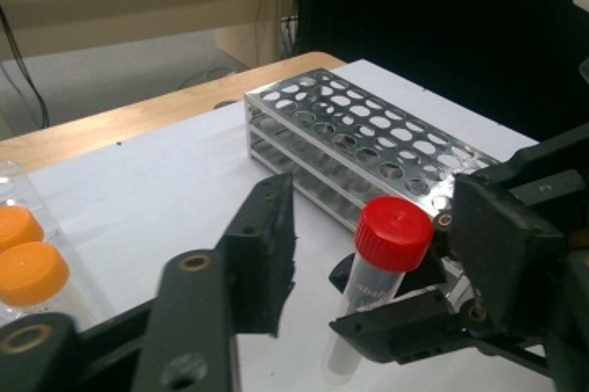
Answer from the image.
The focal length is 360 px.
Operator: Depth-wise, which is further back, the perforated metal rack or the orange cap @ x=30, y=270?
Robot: the perforated metal rack
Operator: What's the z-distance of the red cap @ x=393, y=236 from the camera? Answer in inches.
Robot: about 4 in
